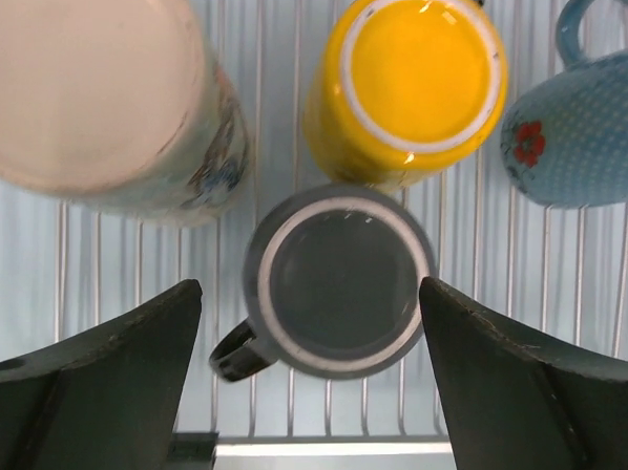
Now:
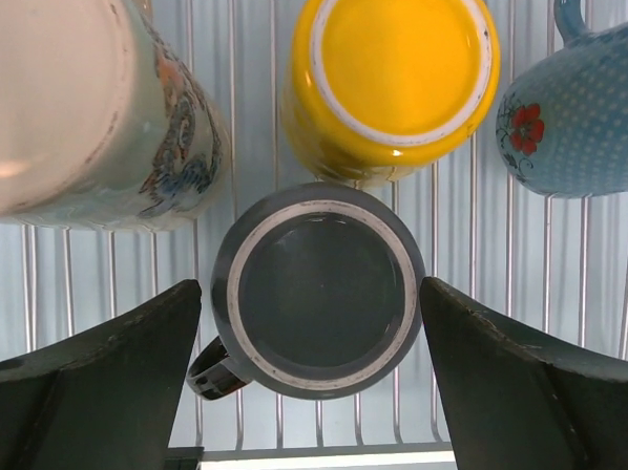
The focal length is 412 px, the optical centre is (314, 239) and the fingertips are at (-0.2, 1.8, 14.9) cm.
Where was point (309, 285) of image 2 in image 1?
[333, 275]
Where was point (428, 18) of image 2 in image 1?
[445, 41]
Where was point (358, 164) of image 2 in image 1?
[376, 168]
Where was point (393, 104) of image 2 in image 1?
[411, 114]
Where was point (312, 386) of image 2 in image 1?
[331, 367]
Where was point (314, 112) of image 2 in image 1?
[340, 119]
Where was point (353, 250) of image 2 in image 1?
[372, 244]
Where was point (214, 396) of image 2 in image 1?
[236, 377]
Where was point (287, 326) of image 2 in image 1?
[311, 311]
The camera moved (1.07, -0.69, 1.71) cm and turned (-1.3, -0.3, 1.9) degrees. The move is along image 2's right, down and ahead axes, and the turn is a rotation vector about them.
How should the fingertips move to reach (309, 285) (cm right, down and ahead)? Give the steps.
In image 1: (333, 275)
Lens distortion: small
Without the rotation = (333, 275) rotated by (1.3, 0.3, -1.9) degrees = (336, 265)
Disparity in x = 336 − 309 = 27 px
Pixels from centre = 336 − 314 = 22 px
Depth = (focal length × move right − pixels from centre × move ahead) ÷ disparity = (412 × 1.07 − 22 × 1.71) ÷ 27 = (440.84 − 37.62) ÷ 27 = 403.22 ÷ 27 = 14.9 cm
Right of the camera = (x − centre x) × depth ÷ focal length = (309 − 314) × 14.9 ÷ 412 = -0.2 cm
Down from the camera = (y − centre y) × depth ÷ focal length = (285 − 239) × 14.9 ÷ 412 = 1.7 cm
From the fingertips = (right, down, depth) − fingertips = (-0.2, 1.7, 14.9) − (-0.2, 1.8, 14.9) = (0.0, -0.1, 0.0) cm
If I closed now, would that point be between the fingertips? yes
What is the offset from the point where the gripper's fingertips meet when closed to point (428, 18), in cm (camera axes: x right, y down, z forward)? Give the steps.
In image 1: (445, 41)
Lens distortion: small
Without the rotation = (445, 41) rotated by (1.3, 0.3, -1.9) degrees = (442, 25)
Disparity in x = 442 − 428 = 14 px
Pixels from centre = 442 − 314 = 128 px
Depth = (focal length × move right − pixels from centre × move ahead) ÷ disparity = (412 × 1.07 − 128 × 1.71) ÷ 14 = (440.84 − 218.88) ÷ 14 = 221.96 ÷ 14 = 15.9 cm
Right of the camera = (x − centre x) × depth ÷ focal length = (428 − 314) × 15.9 ÷ 412 = 4.4 cm
Down from the camera = (y − centre y) × depth ÷ focal length = (18 − 239) × 15.9 ÷ 412 = -8.5 cm
From the fingertips = (right, down, depth) − fingertips = (4.4, -8.5, 15.9) − (-0.2, 1.8, 14.9) = (4.6, -10.3, 1.0) cm
If I closed now, would that point be between the fingertips? no
